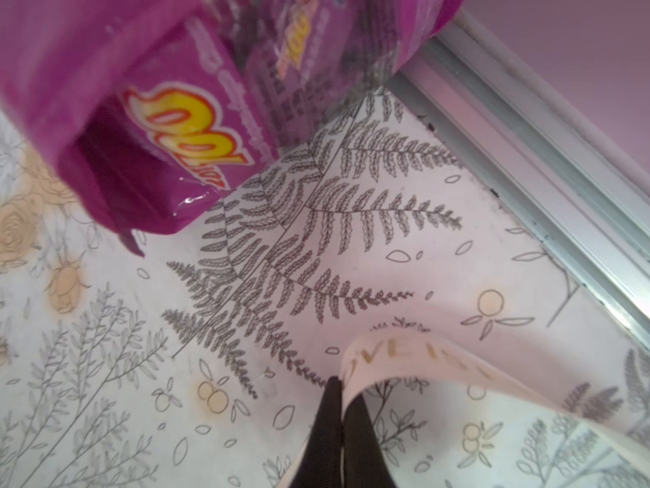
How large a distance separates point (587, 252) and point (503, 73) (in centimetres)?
7.1

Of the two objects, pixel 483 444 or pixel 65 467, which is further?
pixel 65 467

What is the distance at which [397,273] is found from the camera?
97 millimetres

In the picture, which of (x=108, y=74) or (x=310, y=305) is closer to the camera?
(x=108, y=74)

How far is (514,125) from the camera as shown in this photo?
0.328ft

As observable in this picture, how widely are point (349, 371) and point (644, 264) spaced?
0.352ft

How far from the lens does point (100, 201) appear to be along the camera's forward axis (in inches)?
2.69

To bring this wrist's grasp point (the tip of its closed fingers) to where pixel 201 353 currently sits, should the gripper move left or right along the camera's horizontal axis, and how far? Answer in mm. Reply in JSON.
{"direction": "left", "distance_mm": 54}

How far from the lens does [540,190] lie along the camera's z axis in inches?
3.77

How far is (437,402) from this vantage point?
9.2 cm

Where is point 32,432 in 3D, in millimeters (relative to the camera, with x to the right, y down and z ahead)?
(-127, 77, 130)

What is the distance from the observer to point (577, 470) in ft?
0.269

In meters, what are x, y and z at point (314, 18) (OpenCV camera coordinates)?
(-0.002, -0.050, 0.063)

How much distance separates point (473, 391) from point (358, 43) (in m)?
0.108

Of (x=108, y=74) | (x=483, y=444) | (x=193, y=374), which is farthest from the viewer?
(x=193, y=374)

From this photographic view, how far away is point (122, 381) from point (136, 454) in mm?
28

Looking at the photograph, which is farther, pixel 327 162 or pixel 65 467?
pixel 65 467

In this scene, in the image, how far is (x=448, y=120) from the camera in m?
0.101

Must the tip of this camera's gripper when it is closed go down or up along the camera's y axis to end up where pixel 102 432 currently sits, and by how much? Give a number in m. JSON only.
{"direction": "down", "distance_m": 0.025}

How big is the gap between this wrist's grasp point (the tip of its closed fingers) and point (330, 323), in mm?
22

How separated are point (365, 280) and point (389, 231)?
19mm

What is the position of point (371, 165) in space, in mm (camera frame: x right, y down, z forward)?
(18, -27, 100)

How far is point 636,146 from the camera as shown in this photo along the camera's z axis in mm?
91

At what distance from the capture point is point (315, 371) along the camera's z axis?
102 mm

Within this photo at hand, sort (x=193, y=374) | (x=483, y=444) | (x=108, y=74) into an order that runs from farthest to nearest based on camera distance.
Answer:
(x=193, y=374)
(x=483, y=444)
(x=108, y=74)

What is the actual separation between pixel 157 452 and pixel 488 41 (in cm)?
20.6

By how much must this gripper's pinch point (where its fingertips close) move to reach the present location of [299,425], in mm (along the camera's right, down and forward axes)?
(-14, 14, 7)
